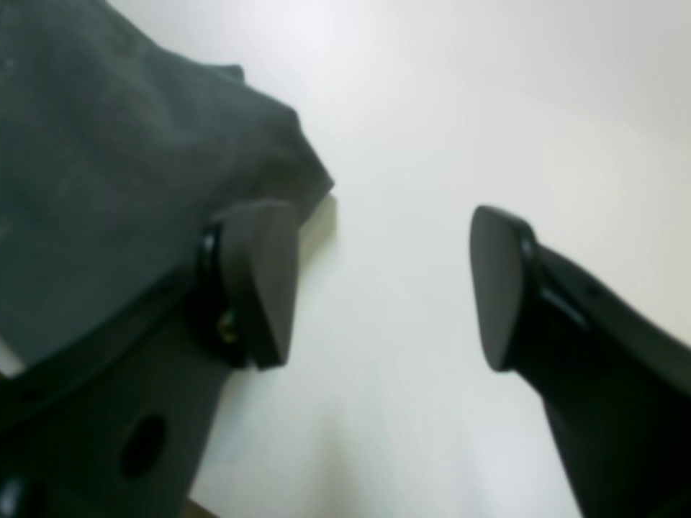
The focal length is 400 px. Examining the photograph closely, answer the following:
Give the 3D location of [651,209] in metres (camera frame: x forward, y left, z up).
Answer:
(0.222, -0.186, 0.030)

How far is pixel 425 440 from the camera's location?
0.220 m

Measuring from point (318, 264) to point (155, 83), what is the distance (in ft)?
0.401

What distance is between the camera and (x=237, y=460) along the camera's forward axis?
0.217 metres

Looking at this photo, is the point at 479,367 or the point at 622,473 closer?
the point at 622,473

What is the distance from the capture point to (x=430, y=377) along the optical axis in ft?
0.720

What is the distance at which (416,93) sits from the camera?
21.5 centimetres

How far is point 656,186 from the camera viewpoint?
222 millimetres

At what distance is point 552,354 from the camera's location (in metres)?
0.075

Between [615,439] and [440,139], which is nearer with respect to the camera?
[615,439]

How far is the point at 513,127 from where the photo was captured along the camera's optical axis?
0.218m

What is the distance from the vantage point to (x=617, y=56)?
0.219 m

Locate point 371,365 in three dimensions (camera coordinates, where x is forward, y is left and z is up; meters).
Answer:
(0.218, -0.015, -0.059)

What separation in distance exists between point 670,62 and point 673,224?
0.098 metres

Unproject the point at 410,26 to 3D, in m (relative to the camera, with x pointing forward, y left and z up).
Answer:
(0.214, -0.036, 0.128)

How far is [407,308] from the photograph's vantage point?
21.8cm

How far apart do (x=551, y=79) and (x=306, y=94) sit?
0.461 feet

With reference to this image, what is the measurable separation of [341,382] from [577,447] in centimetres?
15.8

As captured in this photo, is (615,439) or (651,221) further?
(651,221)

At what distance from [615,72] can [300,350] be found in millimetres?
244
